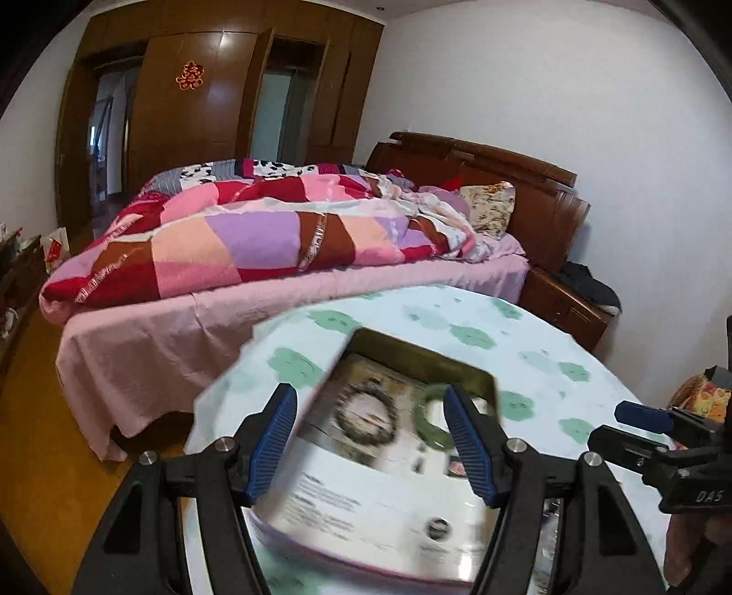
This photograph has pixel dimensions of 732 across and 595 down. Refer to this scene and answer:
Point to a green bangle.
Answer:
(428, 419)

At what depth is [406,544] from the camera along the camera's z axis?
0.141 meters

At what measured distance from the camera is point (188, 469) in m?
0.062

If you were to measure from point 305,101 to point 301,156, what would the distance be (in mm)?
694

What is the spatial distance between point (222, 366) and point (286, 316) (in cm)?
40.1

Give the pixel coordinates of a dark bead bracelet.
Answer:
(366, 419)

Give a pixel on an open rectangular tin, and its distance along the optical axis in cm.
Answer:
(412,362), 27.3 cm

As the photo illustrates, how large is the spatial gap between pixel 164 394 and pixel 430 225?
1.128 m

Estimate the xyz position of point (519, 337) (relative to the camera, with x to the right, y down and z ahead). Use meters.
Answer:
(0.235, 0.034, 0.395)

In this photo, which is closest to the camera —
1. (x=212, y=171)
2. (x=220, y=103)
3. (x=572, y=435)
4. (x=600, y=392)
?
(x=572, y=435)

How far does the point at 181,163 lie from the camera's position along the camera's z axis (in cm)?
206.4

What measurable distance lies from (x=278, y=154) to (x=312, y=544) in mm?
4101

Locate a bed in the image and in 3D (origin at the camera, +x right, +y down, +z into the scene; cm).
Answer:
(275,238), at (-24.3, -19.9, 68.3)

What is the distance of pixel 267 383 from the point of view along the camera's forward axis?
236mm

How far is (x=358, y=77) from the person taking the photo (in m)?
2.453

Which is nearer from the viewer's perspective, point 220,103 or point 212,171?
point 212,171

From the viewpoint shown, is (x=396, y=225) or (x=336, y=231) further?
(x=396, y=225)

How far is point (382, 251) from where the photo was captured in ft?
2.937

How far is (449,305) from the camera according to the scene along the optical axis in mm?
429

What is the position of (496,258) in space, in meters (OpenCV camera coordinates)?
(0.627, -0.279, 1.269)

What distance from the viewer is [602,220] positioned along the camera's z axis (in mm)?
1159
